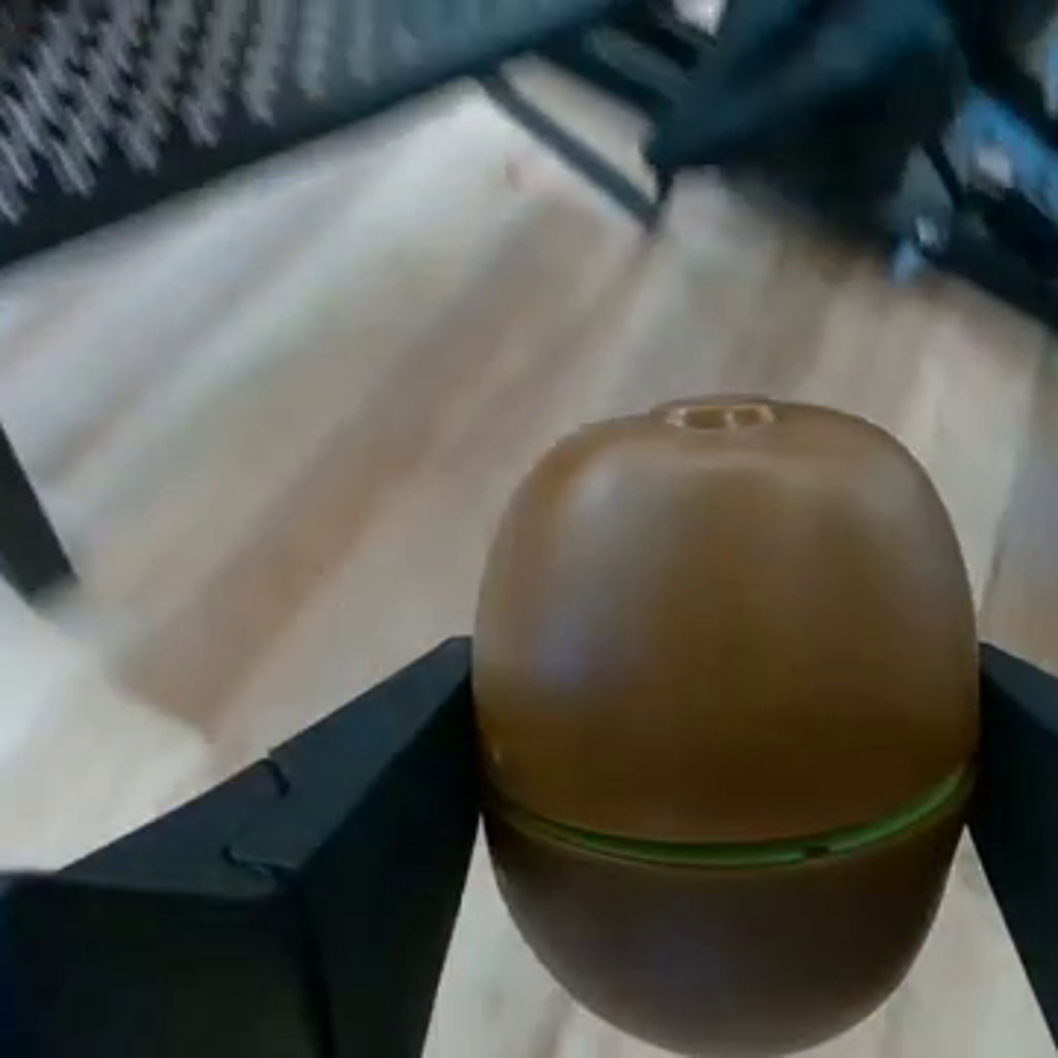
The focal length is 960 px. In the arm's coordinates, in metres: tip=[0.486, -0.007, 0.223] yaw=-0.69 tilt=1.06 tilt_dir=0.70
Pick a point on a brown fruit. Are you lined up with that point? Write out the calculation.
Brown fruit: pixel (727, 645)
Going straight down, the gripper lands at: (720, 704)
Gap right in the picture ≈ -0.011 m
Gap up in the picture ≈ -0.012 m (as if seen from straight overhead; perspective puts the point's pixel above the landing spot)
Picture right, in the arm's axes = (cos(yaw), sin(yaw)) = (cos(-0.69), sin(-0.69)) = (0.771, -0.637)
Picture up, in the arm's axes = (-sin(yaw), cos(yaw)) = (0.637, 0.771)
Move = gap right × picture right + gap up × picture up = -0.011 × (0.771, -0.637) + (-0.012) × (0.637, 0.771) = (-0.016, -0.002) m
New position = tip + move = (0.486, -0.007) + (-0.016, -0.002) = (0.470, -0.009) m
Distance to move = √((-0.016)² + (-0.002)²) = 0.016 m
Lined up (within 0.02 m)? 0.016 < 0.02, so yes
